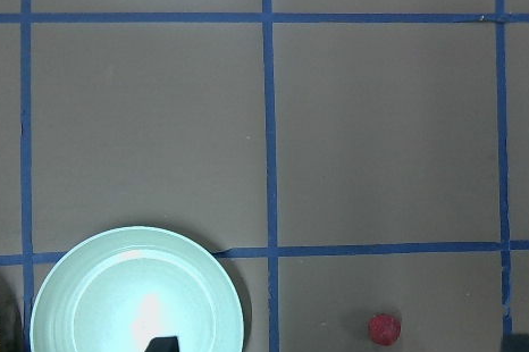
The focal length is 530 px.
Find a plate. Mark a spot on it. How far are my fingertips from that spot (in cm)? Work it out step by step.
Where the fingertips would meet: pixel (339, 348), depth ≈ 15.9 cm
Plate: pixel (128, 286), depth ≈ 51.1 cm
Ahead = object depth − fingertip depth = 51.1 − 15.9 = 35.2 cm
Right of the fingertips ≈ -17.7 cm
Down from the fingertips ≈ 2.6 cm
Distance = √(ahead² + right² + down²) = √(35.2² + (-17.7)² + 2.6²) = 39.5 cm
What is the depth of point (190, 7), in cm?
52.4
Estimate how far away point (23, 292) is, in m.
0.509
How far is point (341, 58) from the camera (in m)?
0.531
